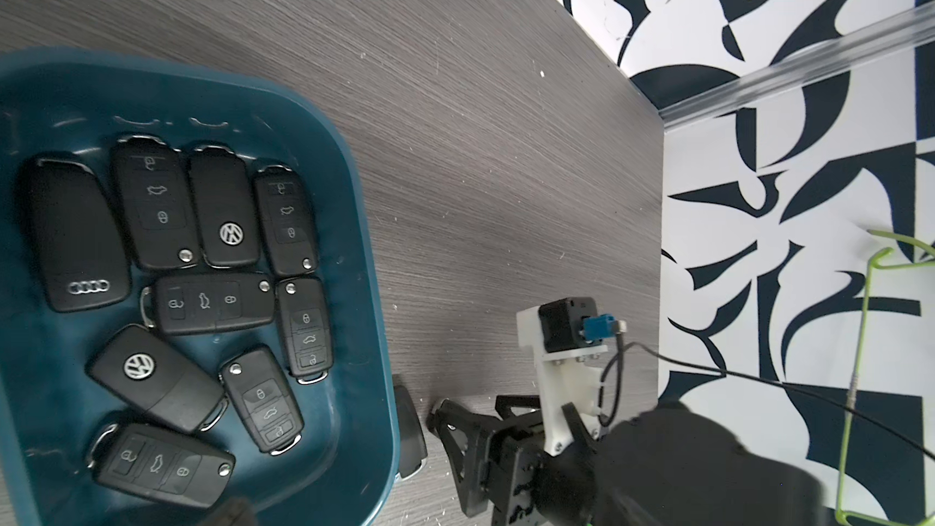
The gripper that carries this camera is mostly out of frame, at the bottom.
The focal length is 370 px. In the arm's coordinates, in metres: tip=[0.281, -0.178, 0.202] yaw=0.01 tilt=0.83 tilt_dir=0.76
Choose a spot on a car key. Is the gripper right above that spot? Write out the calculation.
Car key: pixel (137, 367)
Going straight down, the gripper lands at: (251, 416)
Error right in the image ≈ -0.056 m
Error up in the image ≈ 0.031 m
Image right, in the arm's axes = (cos(yaw), sin(yaw)) = (cos(0.01), sin(0.01)) = (1.000, 0.010)
Image up, in the arm's axes = (-sin(yaw), cos(yaw)) = (-0.010, 1.000)
Move = error right · image right + error up · image up = -0.056 · (1.000, 0.010) + 0.031 · (-0.010, 1.000) = (-0.056, 0.030) m
Target = tip + move = (0.281, -0.178) + (-0.056, 0.030) = (0.225, -0.148) m
Length of the move = √((-0.056)² + 0.030²) = 0.064 m
Lined up (within 0.02 m)? 0.064 ≥ 0.02, so no
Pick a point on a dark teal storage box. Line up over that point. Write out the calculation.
Dark teal storage box: pixel (47, 98)
Going straight down, the gripper lands at: (251, 416)
Error right in the image ≈ -0.091 m
Error up in the image ≈ 0.137 m
Image right, in the arm's axes = (cos(yaw), sin(yaw)) = (cos(0.01), sin(0.01)) = (1.000, 0.010)
Image up, in the arm's axes = (-sin(yaw), cos(yaw)) = (-0.010, 1.000)
Move = error right · image right + error up · image up = -0.091 · (1.000, 0.010) + 0.137 · (-0.010, 1.000) = (-0.092, 0.136) m
Target = tip + move = (0.281, -0.178) + (-0.092, 0.136) = (0.189, -0.042) m
Length of the move = √((-0.092)² + 0.136²) = 0.164 m
Lined up before the move (within 0.02 m)? 0.164 ≥ 0.02, so no
